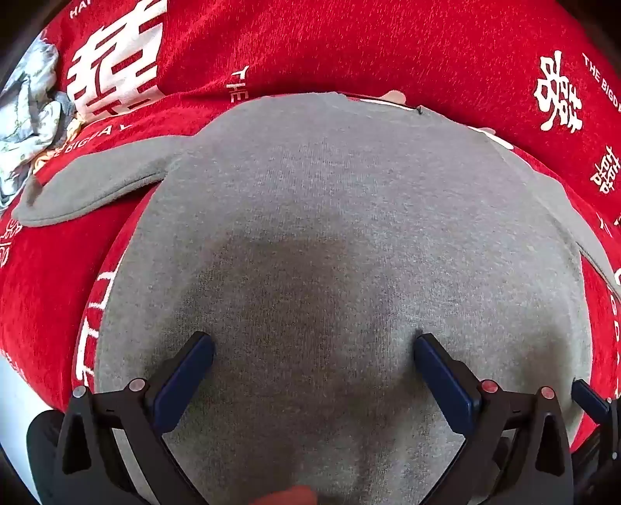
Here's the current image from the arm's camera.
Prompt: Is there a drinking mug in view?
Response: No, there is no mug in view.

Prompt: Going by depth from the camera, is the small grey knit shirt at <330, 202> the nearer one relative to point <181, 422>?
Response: No

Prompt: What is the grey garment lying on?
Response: The grey garment is lying on a red fabric cover printed with white characters.

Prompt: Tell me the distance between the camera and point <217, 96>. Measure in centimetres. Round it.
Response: About 32cm

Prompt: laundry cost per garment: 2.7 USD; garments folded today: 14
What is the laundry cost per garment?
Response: The laundry cost per garment is 2.7 USD.

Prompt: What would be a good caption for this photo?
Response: A grey long-sleeved top laid out on red fabric with white lettering, seen from above two black grippers.

